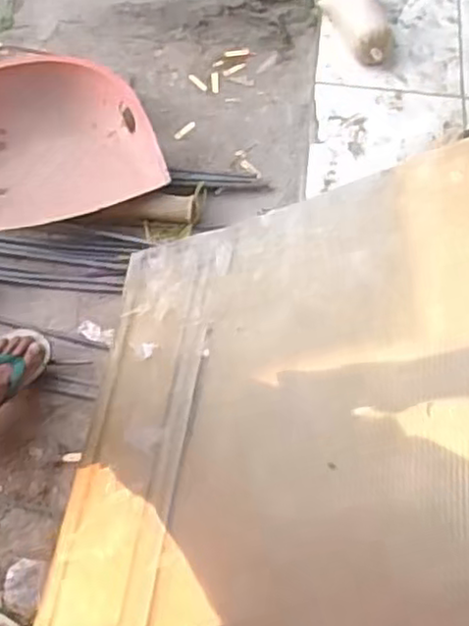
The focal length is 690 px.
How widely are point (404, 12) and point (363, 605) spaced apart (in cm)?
128.8

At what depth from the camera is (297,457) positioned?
0.716 m

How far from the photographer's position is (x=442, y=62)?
139.8 centimetres

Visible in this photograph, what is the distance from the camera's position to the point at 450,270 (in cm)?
69.1

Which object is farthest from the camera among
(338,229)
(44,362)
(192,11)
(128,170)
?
(192,11)

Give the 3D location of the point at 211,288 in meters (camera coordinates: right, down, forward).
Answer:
(-0.031, -0.034, 0.953)

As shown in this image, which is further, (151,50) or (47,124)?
(151,50)

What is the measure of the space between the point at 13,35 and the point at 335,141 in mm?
948

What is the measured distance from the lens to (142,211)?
1.421m

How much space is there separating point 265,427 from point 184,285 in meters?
0.299

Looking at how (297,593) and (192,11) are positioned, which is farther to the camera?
(192,11)

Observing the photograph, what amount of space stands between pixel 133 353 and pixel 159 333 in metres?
0.053

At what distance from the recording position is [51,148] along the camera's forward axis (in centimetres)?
151.1

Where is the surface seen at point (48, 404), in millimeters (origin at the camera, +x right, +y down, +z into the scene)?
(-344, 169, 1336)

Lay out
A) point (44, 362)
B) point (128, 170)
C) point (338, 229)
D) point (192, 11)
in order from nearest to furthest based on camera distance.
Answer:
point (338, 229)
point (44, 362)
point (128, 170)
point (192, 11)

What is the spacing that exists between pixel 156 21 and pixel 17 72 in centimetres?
36.8

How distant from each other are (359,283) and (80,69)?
1064 mm

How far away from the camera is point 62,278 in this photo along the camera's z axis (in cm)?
143.8

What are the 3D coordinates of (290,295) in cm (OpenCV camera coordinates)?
(6.9, -2.1, 83.8)

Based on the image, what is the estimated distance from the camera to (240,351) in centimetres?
85.1

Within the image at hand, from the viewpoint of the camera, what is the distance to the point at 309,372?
2.495ft

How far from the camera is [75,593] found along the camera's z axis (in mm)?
858

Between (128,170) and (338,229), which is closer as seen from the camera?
(338,229)
